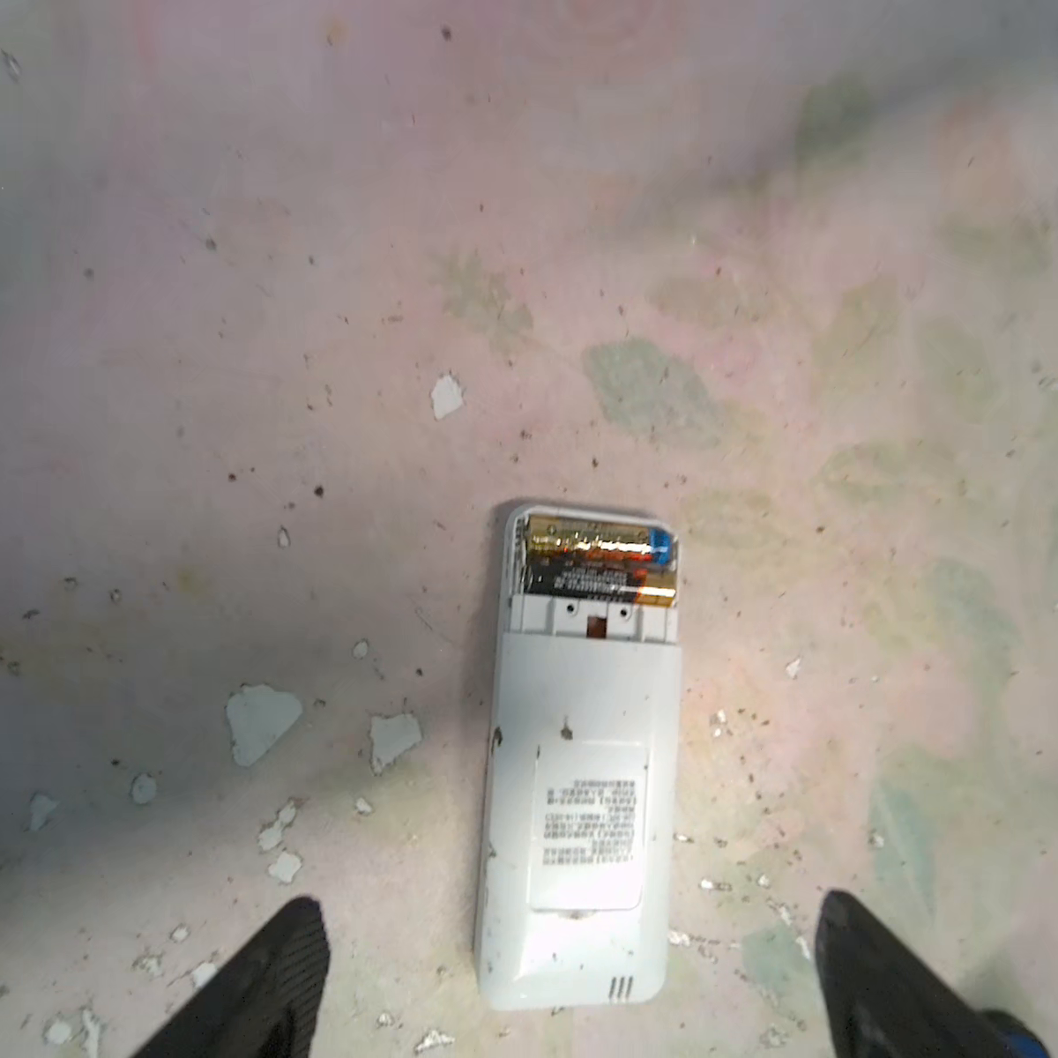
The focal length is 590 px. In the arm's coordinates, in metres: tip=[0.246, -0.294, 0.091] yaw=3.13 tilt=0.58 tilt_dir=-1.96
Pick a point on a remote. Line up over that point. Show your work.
Remote: at (584, 805)
Going straight down, the gripper lands at: (499, 799)
Gap right in the picture ≈ 0.023 m
Gap up in the picture ≈ -0.003 m
Picture right, in the arm's axes = (cos(yaw), sin(yaw)) = (cos(3.13), sin(3.13)) = (-1.000, 0.012)
Picture up, in the arm's axes = (-sin(yaw), cos(yaw)) = (-0.012, -1.000)
Move = gap right · picture right + gap up · picture up = 0.023 · (-1.000, 0.012) + (-0.003) · (-0.012, -1.000) = (-0.023, 0.003) m
Goal = tip + move = (0.246, -0.294) + (-0.023, 0.003) = (0.223, -0.291) m
Distance to move = √((-0.023)² + 0.003²) = 0.023 m
Lined up already (within 0.02 m)? 0.023 ≥ 0.02, so no
